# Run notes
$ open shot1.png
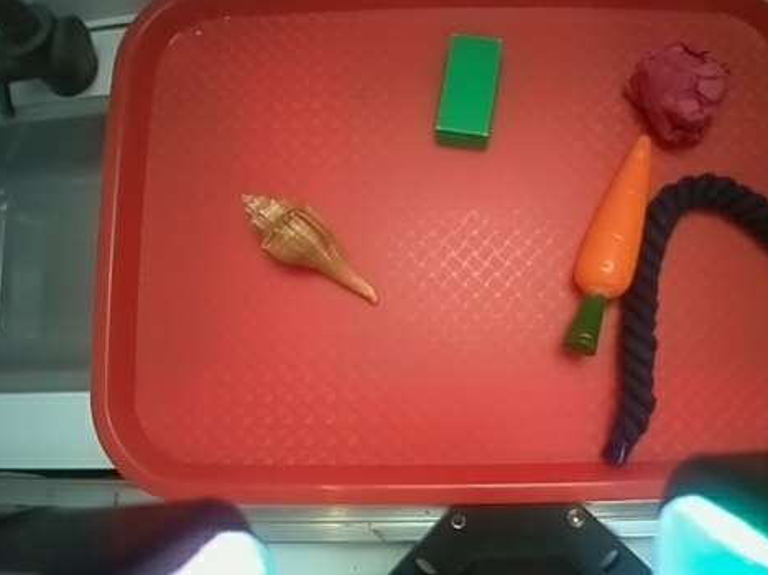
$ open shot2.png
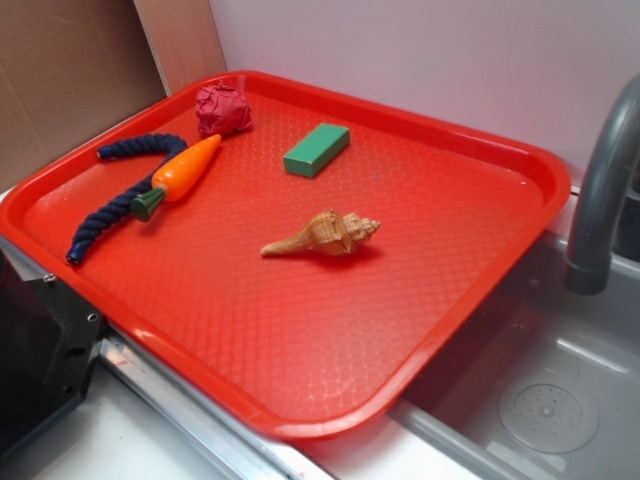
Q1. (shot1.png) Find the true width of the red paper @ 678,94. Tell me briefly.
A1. The red paper @ 678,94 is roughly 0.049 meters across.

